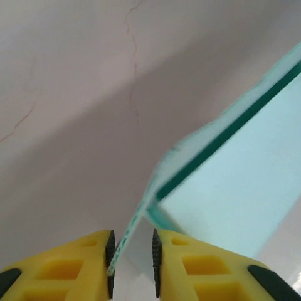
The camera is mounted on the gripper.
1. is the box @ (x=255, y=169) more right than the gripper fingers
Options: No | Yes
Yes
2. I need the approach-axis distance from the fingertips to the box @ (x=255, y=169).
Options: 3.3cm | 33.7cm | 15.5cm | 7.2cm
3.3cm
